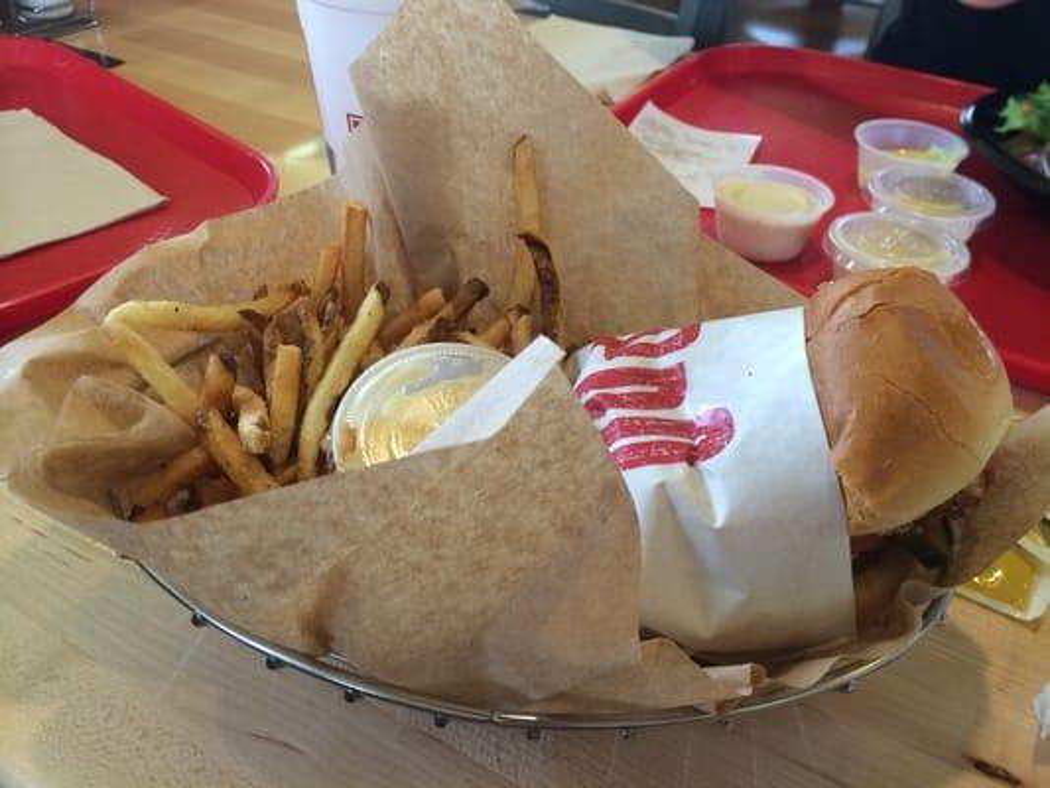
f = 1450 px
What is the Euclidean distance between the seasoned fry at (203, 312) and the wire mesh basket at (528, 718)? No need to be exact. 20 cm
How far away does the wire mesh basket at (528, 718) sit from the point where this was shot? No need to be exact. 43 cm
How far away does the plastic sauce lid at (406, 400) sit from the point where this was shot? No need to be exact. 52 cm
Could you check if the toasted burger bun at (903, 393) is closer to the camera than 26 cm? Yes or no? no
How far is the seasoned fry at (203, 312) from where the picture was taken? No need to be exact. 53 cm
